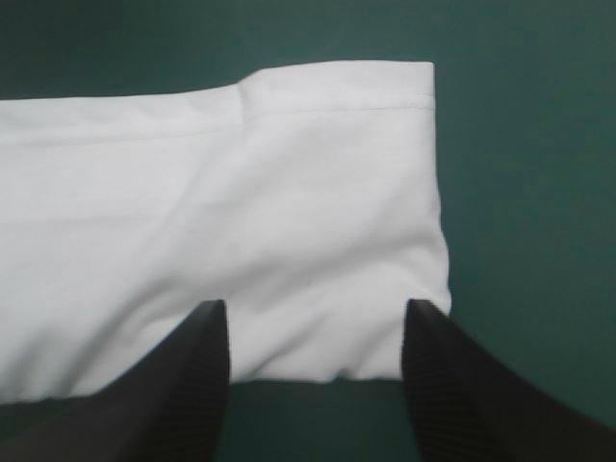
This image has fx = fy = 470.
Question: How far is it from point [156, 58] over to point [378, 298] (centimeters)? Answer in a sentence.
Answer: The distance separating point [156, 58] and point [378, 298] is roughly 17.3 centimeters.

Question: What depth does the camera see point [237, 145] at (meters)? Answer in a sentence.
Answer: From where the picture was taken, point [237, 145] is about 0.242 meters away.

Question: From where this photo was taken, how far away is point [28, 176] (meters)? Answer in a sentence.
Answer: The camera sees point [28, 176] at a depth of 0.248 meters.

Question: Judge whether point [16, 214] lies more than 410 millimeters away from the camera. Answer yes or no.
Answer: No

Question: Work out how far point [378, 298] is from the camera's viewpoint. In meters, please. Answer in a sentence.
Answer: Point [378, 298] is at a depth of 0.229 meters.

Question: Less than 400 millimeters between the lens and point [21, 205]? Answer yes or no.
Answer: Yes

